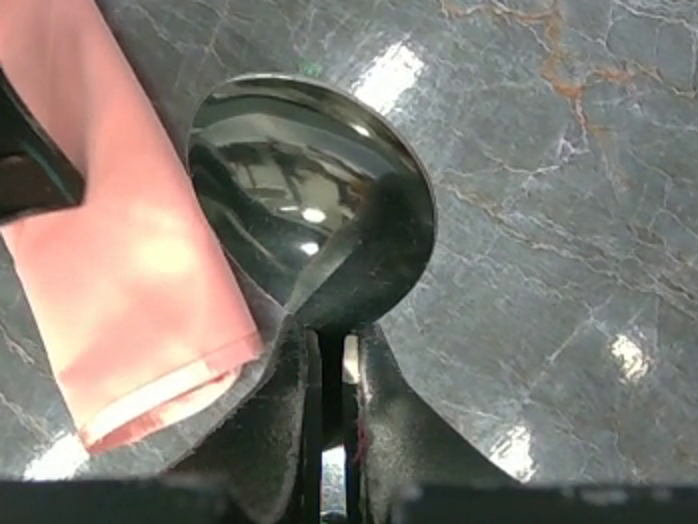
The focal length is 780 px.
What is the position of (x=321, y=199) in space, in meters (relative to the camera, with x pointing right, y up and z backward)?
(-0.004, 0.010, -0.119)

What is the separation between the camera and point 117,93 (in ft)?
0.970

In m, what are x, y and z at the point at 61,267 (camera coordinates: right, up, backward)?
(-0.112, -0.002, -0.304)

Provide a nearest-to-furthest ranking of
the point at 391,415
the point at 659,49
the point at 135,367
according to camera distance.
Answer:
the point at 391,415 → the point at 659,49 → the point at 135,367

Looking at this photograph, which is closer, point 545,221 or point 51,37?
point 545,221

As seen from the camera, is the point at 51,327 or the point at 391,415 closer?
the point at 391,415

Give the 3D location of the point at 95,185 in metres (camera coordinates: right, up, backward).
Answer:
(-0.097, 0.029, -0.297)

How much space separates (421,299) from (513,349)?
0.123 feet

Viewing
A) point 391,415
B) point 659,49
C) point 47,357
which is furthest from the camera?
point 47,357

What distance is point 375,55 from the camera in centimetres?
28.3

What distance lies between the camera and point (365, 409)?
100 millimetres

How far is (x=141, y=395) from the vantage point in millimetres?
287

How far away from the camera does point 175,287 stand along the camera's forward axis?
0.291m

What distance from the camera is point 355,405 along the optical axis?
10.2 cm

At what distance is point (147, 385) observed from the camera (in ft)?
0.941

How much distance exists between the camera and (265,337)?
0.307 metres

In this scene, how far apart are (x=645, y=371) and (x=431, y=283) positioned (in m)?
0.080

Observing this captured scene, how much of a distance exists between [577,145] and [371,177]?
0.172 m

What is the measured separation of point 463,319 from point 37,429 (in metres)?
0.193

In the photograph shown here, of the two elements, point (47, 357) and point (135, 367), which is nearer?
point (135, 367)

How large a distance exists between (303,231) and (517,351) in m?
0.177

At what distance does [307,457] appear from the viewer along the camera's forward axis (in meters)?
0.086

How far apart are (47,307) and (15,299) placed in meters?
0.039
